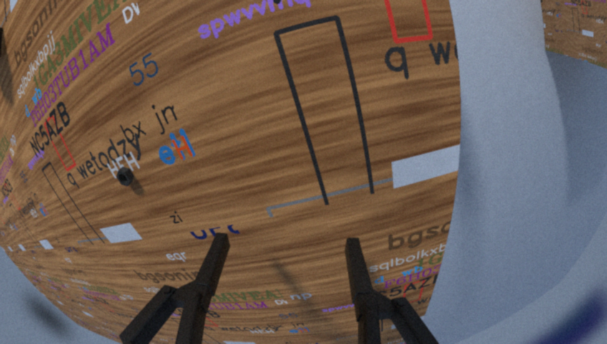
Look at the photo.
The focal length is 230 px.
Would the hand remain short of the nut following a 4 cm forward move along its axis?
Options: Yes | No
No
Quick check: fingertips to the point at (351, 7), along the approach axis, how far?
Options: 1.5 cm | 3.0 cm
3.0 cm
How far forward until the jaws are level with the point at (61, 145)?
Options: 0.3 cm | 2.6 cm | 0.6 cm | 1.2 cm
2.6 cm
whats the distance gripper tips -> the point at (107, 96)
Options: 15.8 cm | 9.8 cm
15.8 cm
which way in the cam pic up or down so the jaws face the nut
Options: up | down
up
